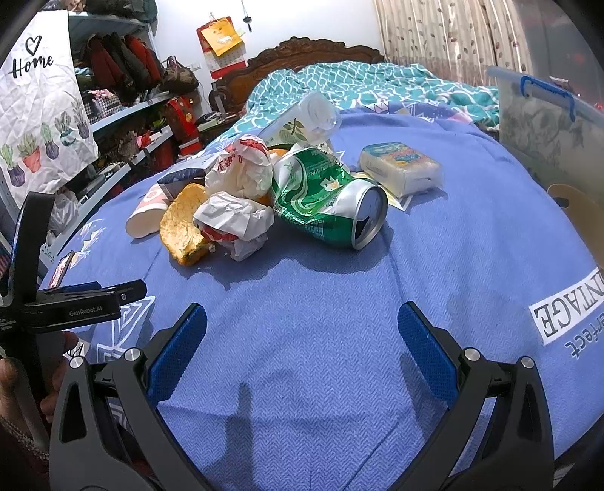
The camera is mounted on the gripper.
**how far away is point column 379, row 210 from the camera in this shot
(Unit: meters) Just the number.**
0.184

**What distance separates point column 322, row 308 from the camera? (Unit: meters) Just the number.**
0.162

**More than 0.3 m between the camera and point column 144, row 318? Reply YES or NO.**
NO

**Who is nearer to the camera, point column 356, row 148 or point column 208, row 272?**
point column 208, row 272

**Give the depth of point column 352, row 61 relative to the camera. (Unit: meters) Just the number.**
1.671

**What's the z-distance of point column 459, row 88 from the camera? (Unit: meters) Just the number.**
0.607

